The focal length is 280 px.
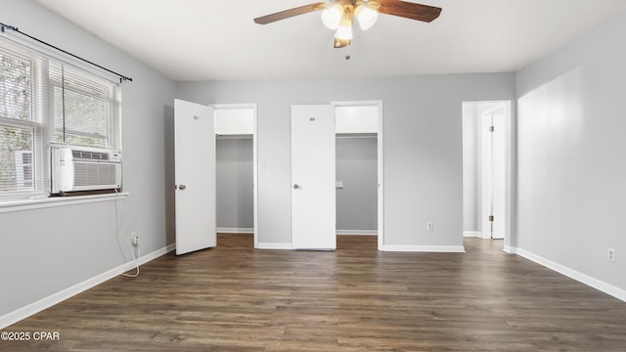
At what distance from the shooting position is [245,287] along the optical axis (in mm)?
2697

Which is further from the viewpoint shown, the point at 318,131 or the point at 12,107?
the point at 318,131

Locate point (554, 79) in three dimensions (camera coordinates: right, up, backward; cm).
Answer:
(271, 108, -320)

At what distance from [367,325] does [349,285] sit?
0.75 metres

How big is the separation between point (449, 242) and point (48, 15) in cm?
498

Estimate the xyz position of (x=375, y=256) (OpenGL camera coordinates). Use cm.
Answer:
(82, -106, -375)

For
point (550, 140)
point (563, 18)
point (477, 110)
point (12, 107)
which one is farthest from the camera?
point (477, 110)

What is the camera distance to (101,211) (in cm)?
286

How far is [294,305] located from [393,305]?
31.6 inches

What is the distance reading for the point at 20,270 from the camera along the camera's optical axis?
2.11 meters

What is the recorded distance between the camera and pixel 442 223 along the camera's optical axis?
4.01 m

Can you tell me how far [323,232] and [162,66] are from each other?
3.10 metres

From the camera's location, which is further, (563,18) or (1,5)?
(563,18)

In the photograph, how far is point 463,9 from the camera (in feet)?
7.79

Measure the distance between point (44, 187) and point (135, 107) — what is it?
4.49 feet

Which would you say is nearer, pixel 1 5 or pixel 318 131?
pixel 1 5

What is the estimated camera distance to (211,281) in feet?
9.45

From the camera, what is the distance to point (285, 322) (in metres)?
2.06

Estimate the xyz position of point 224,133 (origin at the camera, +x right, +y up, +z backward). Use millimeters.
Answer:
(-1610, 774, -5184)

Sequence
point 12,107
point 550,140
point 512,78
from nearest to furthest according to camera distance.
1. point 12,107
2. point 550,140
3. point 512,78

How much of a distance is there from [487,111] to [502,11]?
2617mm

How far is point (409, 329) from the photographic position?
1.96 metres

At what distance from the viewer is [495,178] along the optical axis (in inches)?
183
